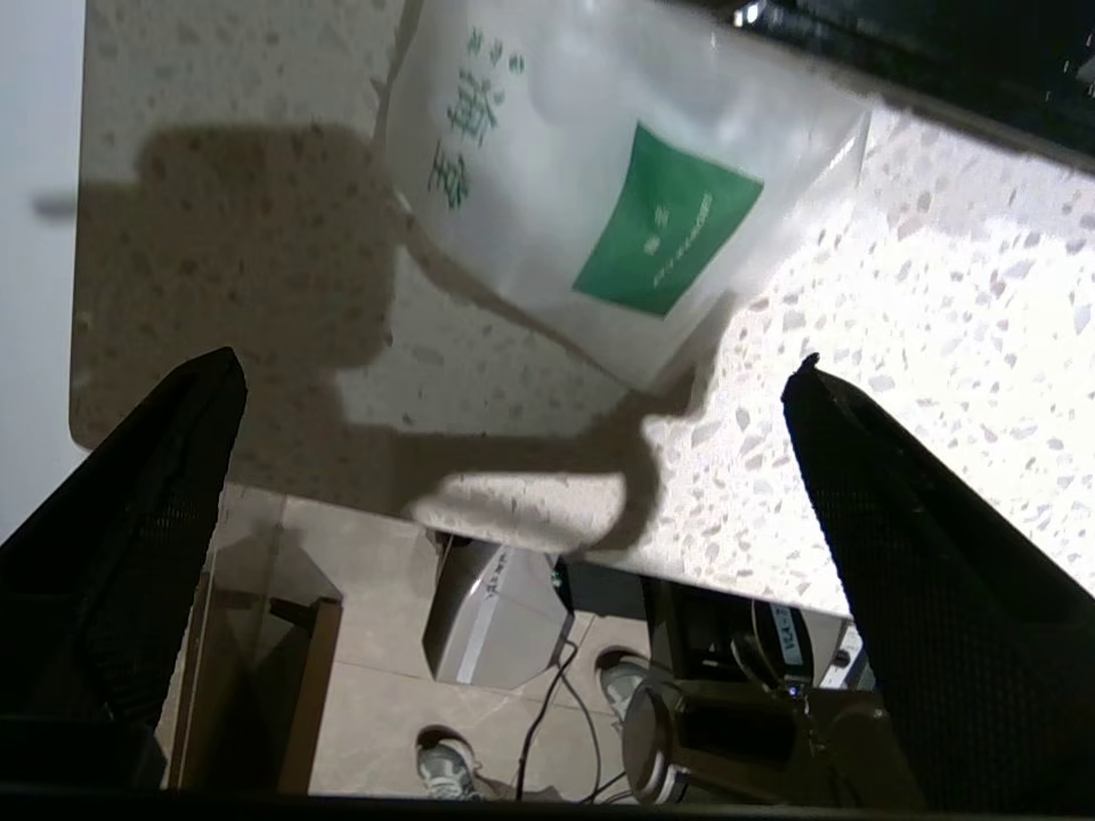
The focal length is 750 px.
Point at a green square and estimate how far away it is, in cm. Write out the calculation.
Pixel: (684, 203)
Opposite edges: (628, 307), (699, 158)
Apparent size = √((699 - 628)² + (307 - 158)²) = 165 px
Physical size ≈ 2.7 cm
Depth = focal length × physical size / apparent size = 750 × 2.7 / 165 = 12.3 cm
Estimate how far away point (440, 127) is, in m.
0.116
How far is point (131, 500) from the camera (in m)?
0.084
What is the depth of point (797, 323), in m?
0.159
